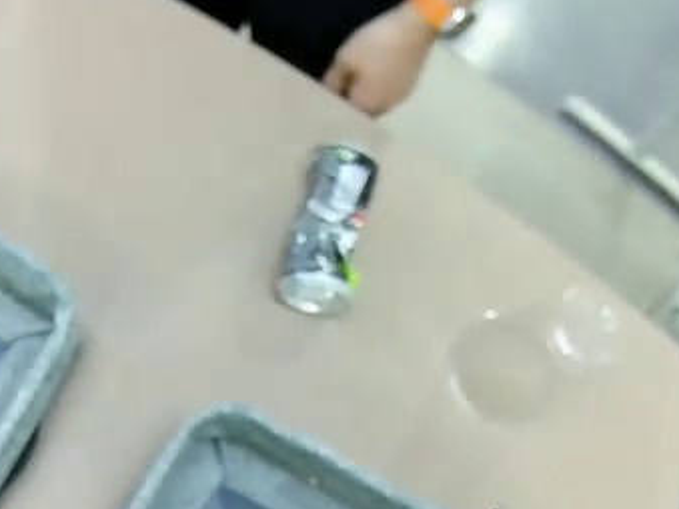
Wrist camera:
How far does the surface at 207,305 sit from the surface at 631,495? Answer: About 14.5 in, straight-line.
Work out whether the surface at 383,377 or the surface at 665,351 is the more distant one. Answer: the surface at 665,351
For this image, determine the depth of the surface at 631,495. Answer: Its depth is about 21.3 in.
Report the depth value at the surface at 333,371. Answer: Close to 19.5 in.
